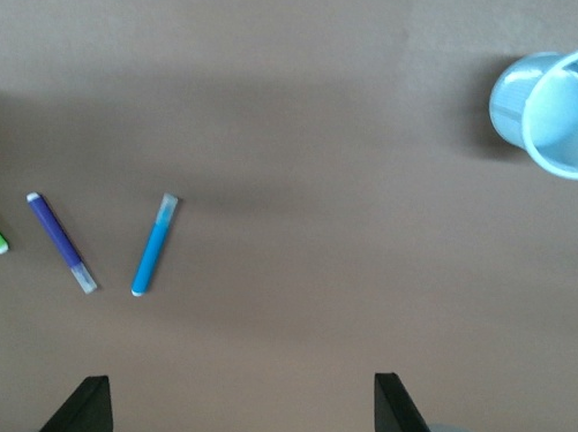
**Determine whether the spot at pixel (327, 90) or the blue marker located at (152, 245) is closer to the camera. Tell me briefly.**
The spot at pixel (327, 90).

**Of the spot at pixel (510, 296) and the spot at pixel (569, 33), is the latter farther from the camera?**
no

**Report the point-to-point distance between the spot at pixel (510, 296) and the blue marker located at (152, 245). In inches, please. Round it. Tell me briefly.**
Straight line: 15in.

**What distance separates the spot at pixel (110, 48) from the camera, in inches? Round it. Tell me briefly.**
Roughly 17in from the viewpoint.

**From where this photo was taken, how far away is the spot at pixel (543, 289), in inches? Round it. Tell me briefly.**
Somewhere near 18in.

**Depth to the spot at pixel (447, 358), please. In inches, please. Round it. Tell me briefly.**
19in or so.

